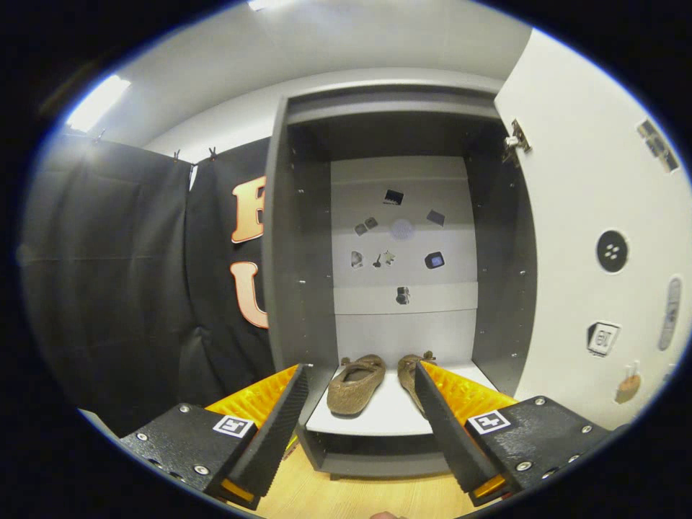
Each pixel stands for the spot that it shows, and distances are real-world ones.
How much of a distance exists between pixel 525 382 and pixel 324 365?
356 mm

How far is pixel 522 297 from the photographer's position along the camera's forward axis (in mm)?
275

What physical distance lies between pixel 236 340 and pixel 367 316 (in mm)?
572

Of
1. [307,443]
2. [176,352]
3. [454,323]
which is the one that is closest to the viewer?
[307,443]

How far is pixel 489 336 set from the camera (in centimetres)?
38.4

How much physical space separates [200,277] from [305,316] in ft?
2.405

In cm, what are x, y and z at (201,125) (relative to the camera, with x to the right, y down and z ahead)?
(-107.9, -114.0, 121.3)

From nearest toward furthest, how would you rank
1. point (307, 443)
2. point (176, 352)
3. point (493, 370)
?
point (307, 443), point (493, 370), point (176, 352)

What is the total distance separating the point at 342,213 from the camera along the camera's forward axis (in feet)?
1.826

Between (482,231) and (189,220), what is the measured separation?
3.639 ft

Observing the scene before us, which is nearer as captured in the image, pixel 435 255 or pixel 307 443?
pixel 307 443

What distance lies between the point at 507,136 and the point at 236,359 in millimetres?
1091

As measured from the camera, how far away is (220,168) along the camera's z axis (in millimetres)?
933

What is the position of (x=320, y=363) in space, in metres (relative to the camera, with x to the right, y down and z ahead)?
(-0.049, 0.215, 0.388)

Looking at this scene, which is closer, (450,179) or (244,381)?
(450,179)

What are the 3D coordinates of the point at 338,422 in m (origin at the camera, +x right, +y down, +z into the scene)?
(-0.017, 0.296, 0.291)

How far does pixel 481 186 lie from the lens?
422 millimetres

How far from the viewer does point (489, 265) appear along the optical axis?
41.0 cm

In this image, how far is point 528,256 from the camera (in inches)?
10.27

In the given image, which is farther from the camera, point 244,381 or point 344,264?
point 244,381

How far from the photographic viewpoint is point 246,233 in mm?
815

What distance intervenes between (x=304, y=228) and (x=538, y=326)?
0.385 meters

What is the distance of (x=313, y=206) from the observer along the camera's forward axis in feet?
1.379
